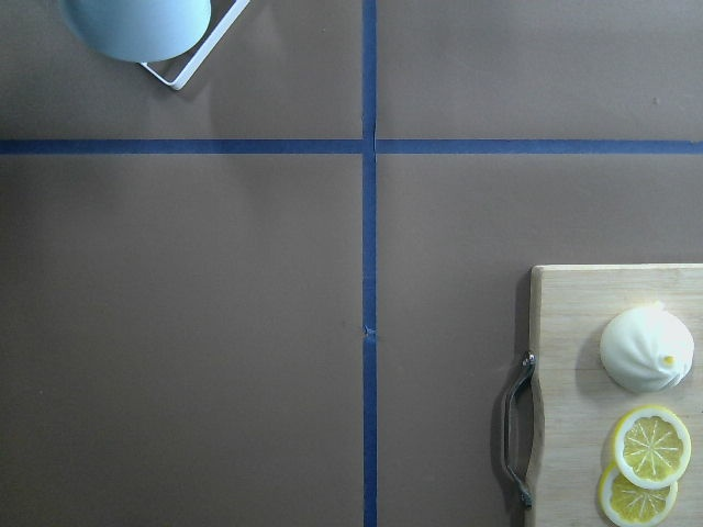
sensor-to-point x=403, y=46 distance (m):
0.359
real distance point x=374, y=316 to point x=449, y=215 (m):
0.091
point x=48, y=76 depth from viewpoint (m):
0.352
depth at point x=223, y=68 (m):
0.356
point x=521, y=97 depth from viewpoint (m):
0.364
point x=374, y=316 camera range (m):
0.372
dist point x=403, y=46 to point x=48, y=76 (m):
0.247
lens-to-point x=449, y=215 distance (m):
0.368
